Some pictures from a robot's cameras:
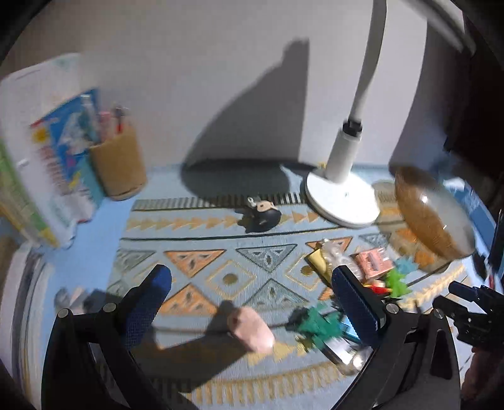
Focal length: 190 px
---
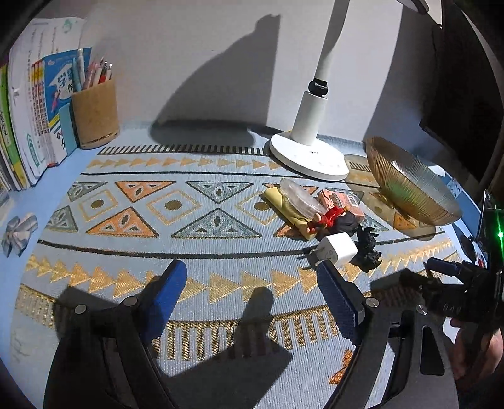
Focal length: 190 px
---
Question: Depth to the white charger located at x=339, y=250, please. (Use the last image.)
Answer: Judging by eye, the white charger located at x=339, y=250 is 156 millimetres from the camera.

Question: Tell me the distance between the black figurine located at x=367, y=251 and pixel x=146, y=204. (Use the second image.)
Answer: The Euclidean distance from the black figurine located at x=367, y=251 to pixel x=146, y=204 measures 243 millimetres.

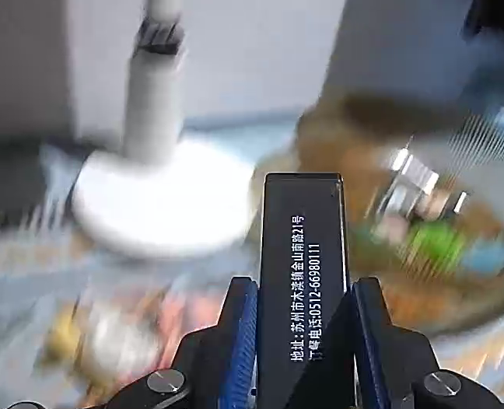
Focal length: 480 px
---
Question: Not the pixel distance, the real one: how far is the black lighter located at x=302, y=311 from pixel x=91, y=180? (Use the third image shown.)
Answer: Between the black lighter located at x=302, y=311 and pixel x=91, y=180, the distance is 305 millimetres.

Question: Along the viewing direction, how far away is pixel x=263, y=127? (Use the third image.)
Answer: Pixel x=263, y=127 lies at roughly 509 millimetres from the camera.

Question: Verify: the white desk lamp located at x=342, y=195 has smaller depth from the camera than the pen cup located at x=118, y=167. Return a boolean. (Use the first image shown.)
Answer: false

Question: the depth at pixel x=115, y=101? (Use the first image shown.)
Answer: Looking through the camera, pixel x=115, y=101 is about 246 millimetres away.

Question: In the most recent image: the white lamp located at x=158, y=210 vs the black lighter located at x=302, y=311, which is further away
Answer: Of the white lamp located at x=158, y=210 and the black lighter located at x=302, y=311, the one with the larger depth is the white lamp.

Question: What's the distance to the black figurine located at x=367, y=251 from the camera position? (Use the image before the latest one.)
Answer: The camera is separated from the black figurine located at x=367, y=251 by 172 millimetres.

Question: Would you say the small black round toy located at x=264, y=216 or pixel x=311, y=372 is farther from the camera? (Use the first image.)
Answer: Of the pair the small black round toy located at x=264, y=216 and pixel x=311, y=372, the one farther out is the small black round toy located at x=264, y=216.

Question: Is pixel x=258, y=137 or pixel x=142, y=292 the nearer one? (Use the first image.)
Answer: Comparing pixel x=258, y=137 with pixel x=142, y=292, the nearer to the camera is pixel x=142, y=292.

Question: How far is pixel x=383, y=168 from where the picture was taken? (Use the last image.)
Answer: The depth of pixel x=383, y=168 is 440 millimetres.

